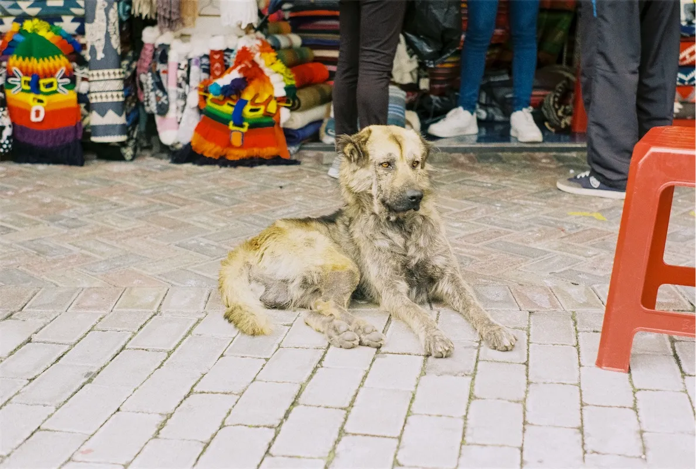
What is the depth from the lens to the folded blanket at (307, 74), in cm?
693.8
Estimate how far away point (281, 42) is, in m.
6.672
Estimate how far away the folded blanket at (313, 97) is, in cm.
685.5
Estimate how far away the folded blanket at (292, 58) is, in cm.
672.7
